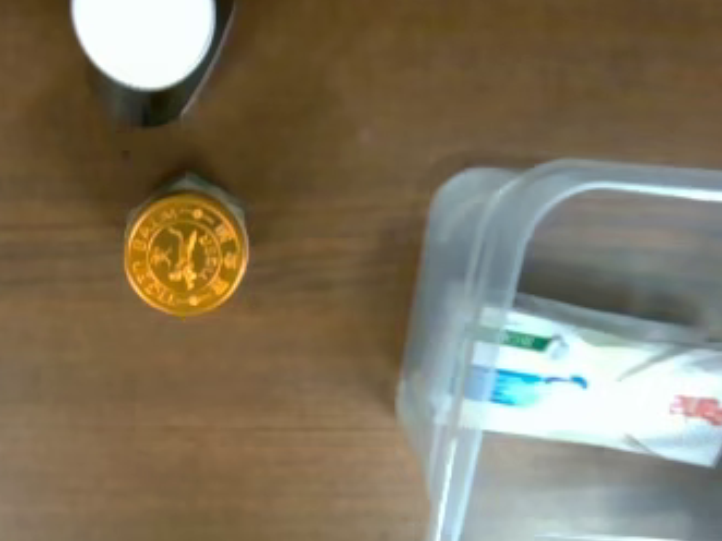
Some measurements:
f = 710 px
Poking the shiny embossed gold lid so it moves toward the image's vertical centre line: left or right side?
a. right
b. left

b.

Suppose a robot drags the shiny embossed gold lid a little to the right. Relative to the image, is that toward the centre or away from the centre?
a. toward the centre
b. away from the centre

a.

